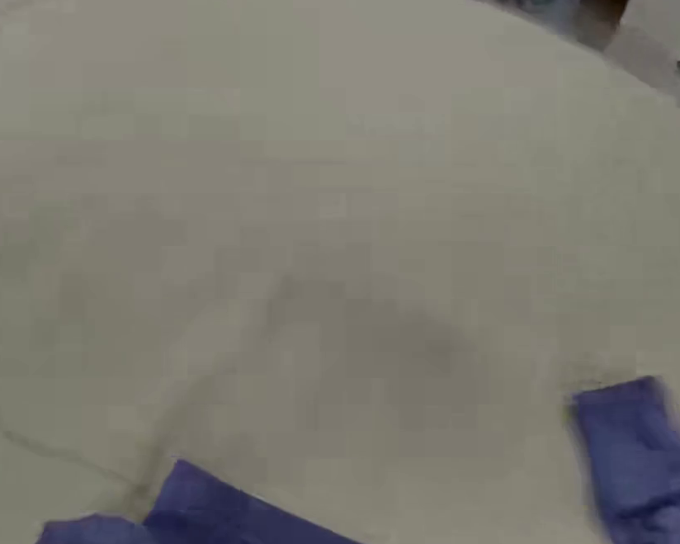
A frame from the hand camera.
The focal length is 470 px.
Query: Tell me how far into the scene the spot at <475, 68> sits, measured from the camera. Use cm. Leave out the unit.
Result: 57.2
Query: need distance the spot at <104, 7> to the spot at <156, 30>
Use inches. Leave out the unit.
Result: 3.4
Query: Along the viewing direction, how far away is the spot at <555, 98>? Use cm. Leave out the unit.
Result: 59.6
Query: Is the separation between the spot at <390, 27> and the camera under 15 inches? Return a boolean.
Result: false
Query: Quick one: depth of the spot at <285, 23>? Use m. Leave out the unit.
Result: 0.528
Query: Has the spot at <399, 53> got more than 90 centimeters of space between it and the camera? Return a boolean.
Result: false
